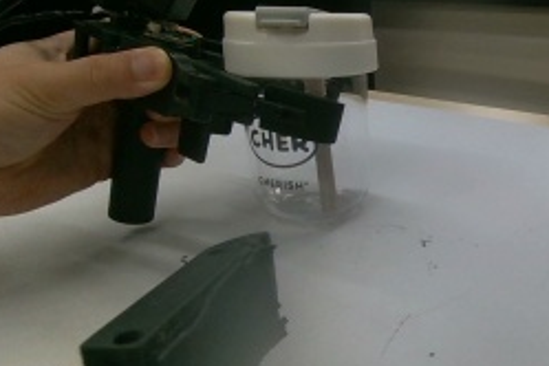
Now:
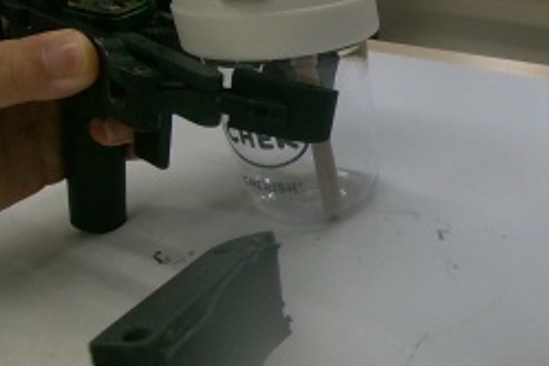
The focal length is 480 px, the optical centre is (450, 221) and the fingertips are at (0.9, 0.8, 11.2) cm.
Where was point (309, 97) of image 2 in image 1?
[323, 105]
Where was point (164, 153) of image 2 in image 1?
[203, 150]
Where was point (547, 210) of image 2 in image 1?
[516, 225]
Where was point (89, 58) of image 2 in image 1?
[166, 66]
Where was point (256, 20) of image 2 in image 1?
[289, 49]
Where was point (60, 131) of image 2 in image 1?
[113, 136]
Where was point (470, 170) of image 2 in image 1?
[451, 194]
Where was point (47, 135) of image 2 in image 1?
[104, 139]
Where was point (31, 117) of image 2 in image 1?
[95, 123]
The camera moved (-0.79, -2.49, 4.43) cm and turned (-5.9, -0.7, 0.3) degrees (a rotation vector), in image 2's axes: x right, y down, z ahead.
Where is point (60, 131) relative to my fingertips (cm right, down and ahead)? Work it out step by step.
Match in image 1: (113, 136)
Lens distortion: small
Without the rotation = (113, 136) rotated by (5.9, 0.7, -0.3) degrees = (113, 87)
Parallax in x = 113 - 60 = 53 px
Pixels from centre = 113 - 450 = -337 px
Depth = (focal length × move right - pixels from centre × move ahead) / parallax = (480 × (-0.79) - (-337) × 4.43) / 53 = (-379.2 - (-1492.91)) / 53 = 1113.71 / 53 = 21.0 cm
Right of the camera ≈ -17.3 cm
Down from the camera ≈ -4.0 cm
From the fingertips = (right, down, depth) - fingertips = (-17.3, -4.0, 21.0) - (0.9, 0.8, 11.2) = (-18.2, -4.8, 9.8) cm
Between the fingers? no
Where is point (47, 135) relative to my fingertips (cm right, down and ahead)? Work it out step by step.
Match in image 1: (104, 139)
Lens distortion: small
Without the rotation = (104, 139) rotated by (5.9, 0.7, -0.3) degrees = (104, 90)
Parallax in x = 104 - 47 = 57 px
Pixels from centre = 104 - 450 = -346 px
Depth = (focal length × move right - pixels from centre × move ahead) / parallax = (480 × (-0.79) - (-346) × 4.43) / 57 = (-379.2 - (-1532.78)) / 57 = 1153.58 / 57 = 20.2 cm
Right of the camera ≈ -17.1 cm
Down from the camera ≈ -3.7 cm
From the fingertips = (right, down, depth) - fingertips = (-17.1, -3.7, 20.2) - (0.9, 0.8, 11.2) = (-18.0, -4.5, 9.0) cm
Between the fingers? no
